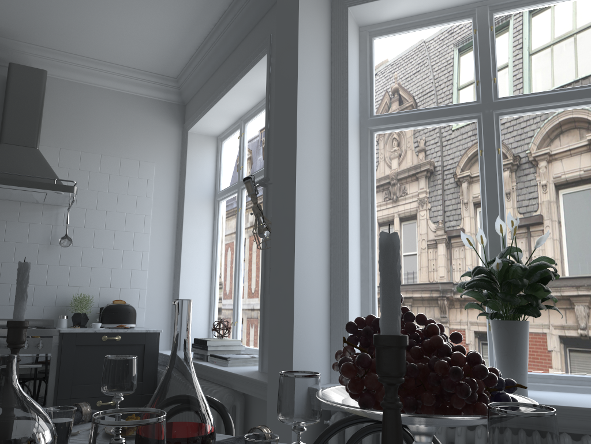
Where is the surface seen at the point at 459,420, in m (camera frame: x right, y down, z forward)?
(0.23, 0.28, 0.72)

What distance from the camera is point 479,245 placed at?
2637 mm

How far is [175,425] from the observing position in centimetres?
94

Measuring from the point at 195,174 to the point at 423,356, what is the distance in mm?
4245

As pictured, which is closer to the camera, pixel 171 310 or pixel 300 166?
pixel 300 166

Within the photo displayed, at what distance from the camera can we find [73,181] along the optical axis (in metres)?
3.87

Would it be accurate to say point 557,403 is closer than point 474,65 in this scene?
Yes

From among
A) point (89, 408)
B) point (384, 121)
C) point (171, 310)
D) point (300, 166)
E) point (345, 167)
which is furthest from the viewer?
point (171, 310)

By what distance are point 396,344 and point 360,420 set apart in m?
0.88

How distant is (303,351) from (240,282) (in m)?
1.98

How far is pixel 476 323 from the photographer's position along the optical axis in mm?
2579

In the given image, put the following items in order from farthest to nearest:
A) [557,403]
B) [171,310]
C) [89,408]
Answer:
[171,310] → [557,403] → [89,408]

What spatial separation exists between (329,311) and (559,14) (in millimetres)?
1952

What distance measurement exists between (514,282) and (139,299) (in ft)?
11.0

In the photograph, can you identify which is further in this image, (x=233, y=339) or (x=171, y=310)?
(x=171, y=310)

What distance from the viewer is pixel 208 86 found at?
4.44m

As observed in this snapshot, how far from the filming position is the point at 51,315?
4167mm

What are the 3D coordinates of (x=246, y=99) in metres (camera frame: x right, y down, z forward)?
(-0.40, -0.99, 4.15)

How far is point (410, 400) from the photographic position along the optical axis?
2.52 ft

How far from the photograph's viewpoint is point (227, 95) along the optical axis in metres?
4.07

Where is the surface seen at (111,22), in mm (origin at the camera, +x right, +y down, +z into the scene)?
(-1414, -1529, 3936)

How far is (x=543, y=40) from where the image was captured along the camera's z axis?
268 cm

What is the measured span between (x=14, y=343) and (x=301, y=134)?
165 cm
